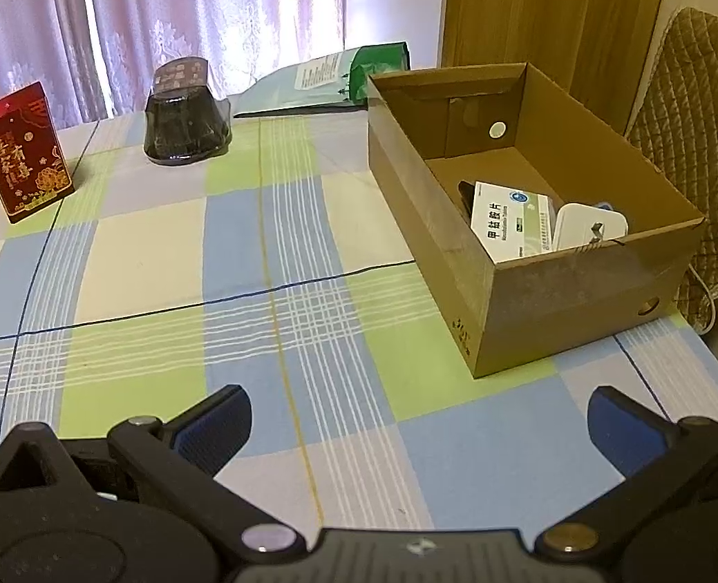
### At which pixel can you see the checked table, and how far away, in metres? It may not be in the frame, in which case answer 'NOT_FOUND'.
(157,266), 0.528 meters

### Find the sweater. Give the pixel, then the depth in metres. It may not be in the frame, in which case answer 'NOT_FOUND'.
NOT_FOUND

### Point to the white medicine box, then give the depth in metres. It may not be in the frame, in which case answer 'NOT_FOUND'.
(511,228), 0.416 meters

